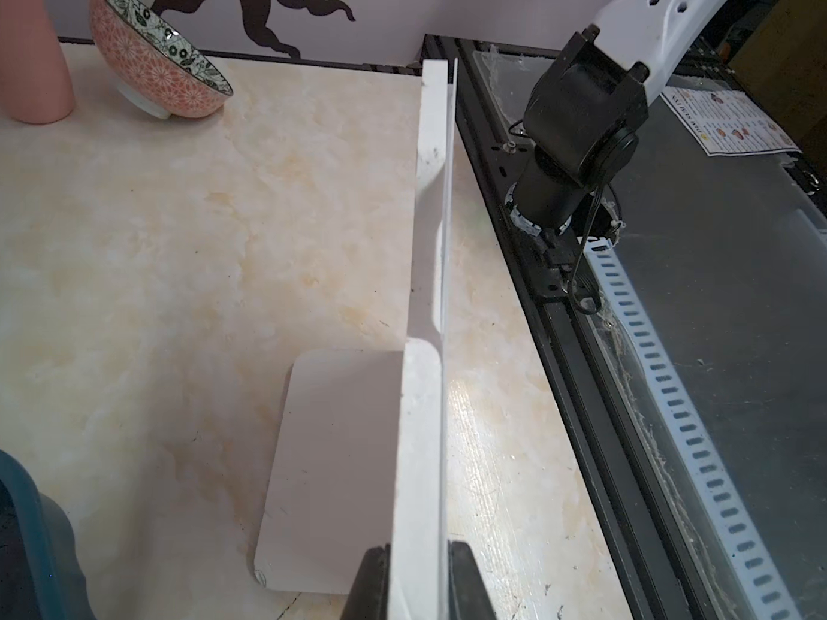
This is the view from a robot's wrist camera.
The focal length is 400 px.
Q1. Depth estimate for the dark teal rectangular plastic tray at (19,478), please.
A1. 18.2 cm.

Q2. Test item: indicate whether the dark teal rectangular plastic tray at (19,478) is located left or right of the gripper.
A2. Left.

